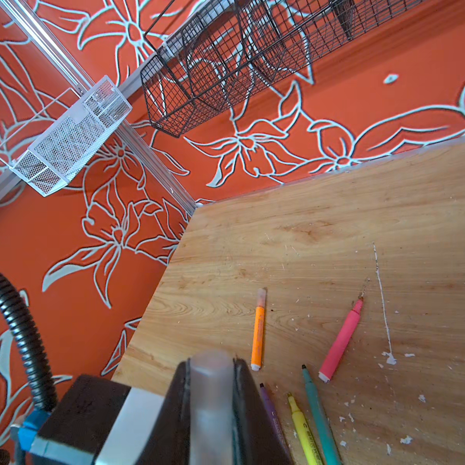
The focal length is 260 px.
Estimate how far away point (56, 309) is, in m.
0.598
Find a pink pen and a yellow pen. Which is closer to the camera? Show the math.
Pink pen: pixel (340, 342), depth ≈ 35.8 cm
Yellow pen: pixel (302, 430), depth ≈ 32.3 cm
Depths: 32.3 < 35.8
Closer: yellow pen
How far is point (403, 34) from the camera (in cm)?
40.6
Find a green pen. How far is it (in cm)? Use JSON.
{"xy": [317, 414], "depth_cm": 32.4}
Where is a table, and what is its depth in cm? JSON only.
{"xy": [452, 241], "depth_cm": 36.2}
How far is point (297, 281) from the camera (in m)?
0.473
